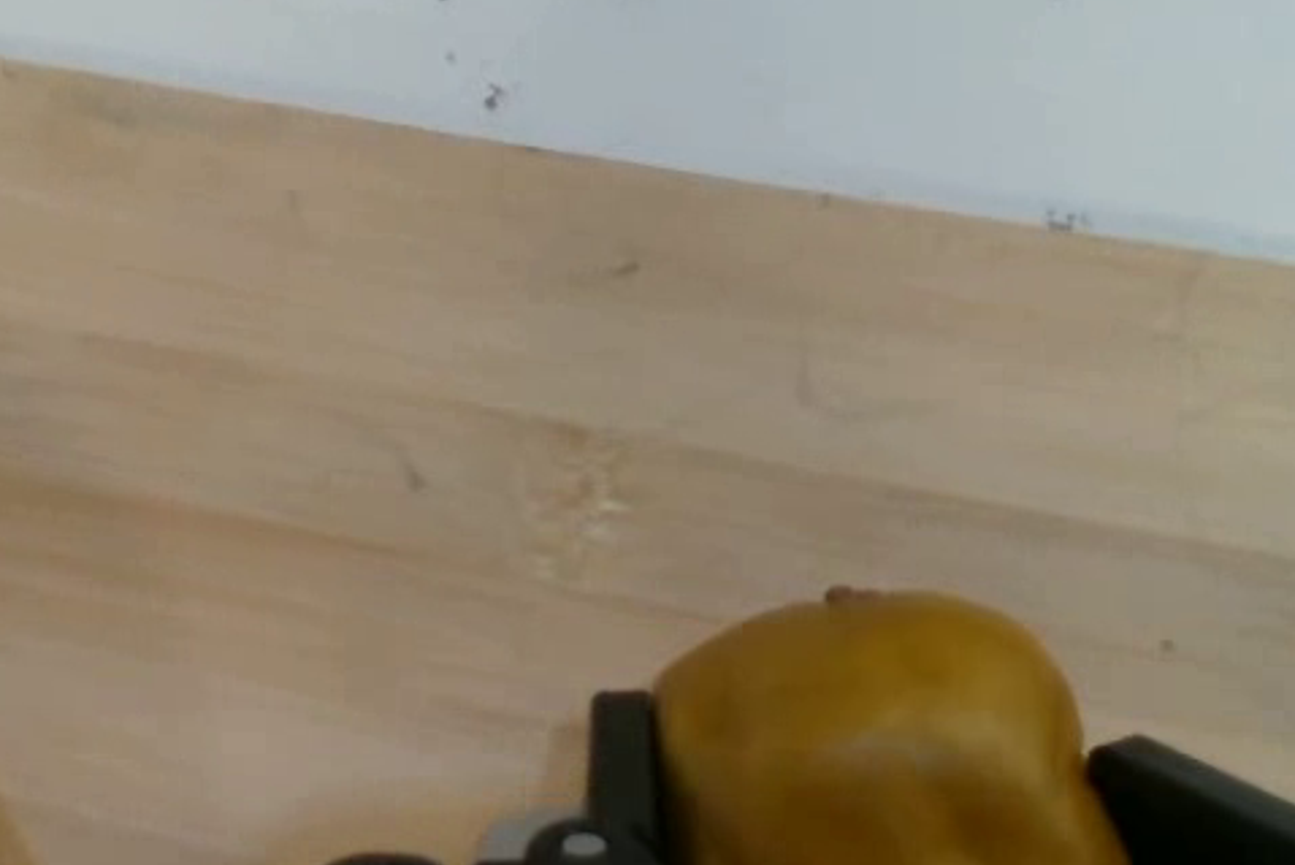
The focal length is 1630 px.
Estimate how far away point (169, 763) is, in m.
0.237
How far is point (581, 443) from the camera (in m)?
0.247
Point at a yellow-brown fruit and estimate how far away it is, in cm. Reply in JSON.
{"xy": [884, 803], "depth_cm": 15.2}
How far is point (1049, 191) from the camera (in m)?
0.267
